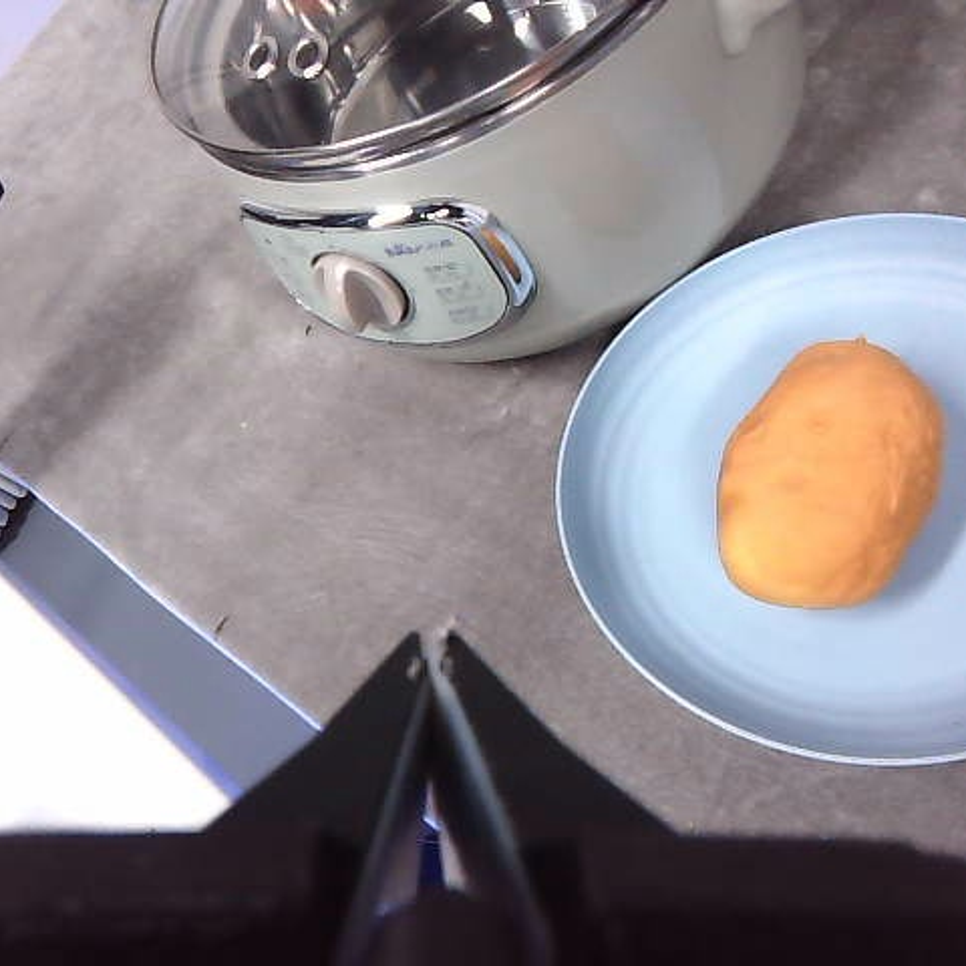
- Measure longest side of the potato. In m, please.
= 0.088
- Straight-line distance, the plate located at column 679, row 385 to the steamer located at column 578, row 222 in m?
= 0.081
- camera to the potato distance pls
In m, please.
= 0.269
